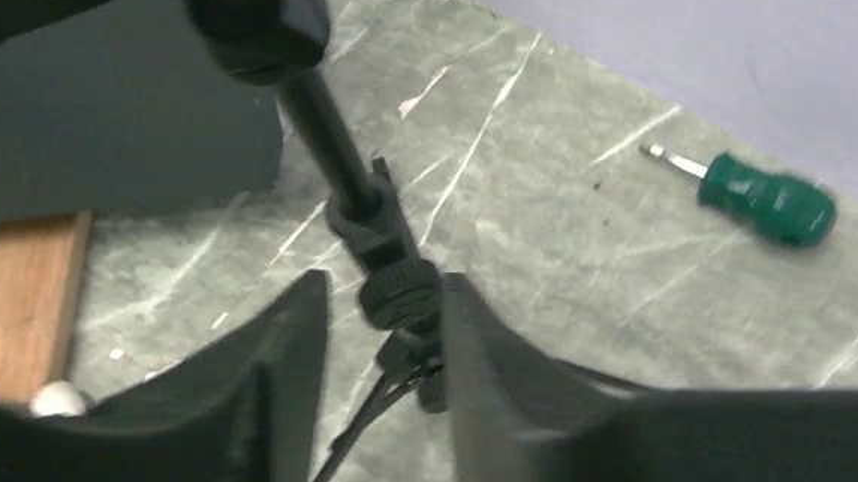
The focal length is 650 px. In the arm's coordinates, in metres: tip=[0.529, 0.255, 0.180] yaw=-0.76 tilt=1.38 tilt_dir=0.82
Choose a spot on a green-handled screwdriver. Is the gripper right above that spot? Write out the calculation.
Green-handled screwdriver: at (777, 201)
Going straight down, the gripper lands at: (416, 425)
Offset right in the image ≈ 0.174 m
Offset up in the image ≈ 0.096 m
Image right, in the arm's axes = (cos(yaw), sin(yaw)) = (cos(-0.76), sin(-0.76)) = (0.725, -0.689)
Image up, in the arm's axes = (-sin(yaw), cos(yaw)) = (0.689, 0.725)
Move = offset right · image right + offset up · image up = 0.174 · (0.725, -0.689) + 0.096 · (0.689, 0.725) = (0.192, -0.050) m
Goal = tip + move = (0.529, 0.255) + (0.192, -0.050) = (0.721, 0.205) m
Length of the move = √(0.192² + (-0.050)²) = 0.198 m
Lined up (within 0.02 m)? 0.198 ≥ 0.02, so no
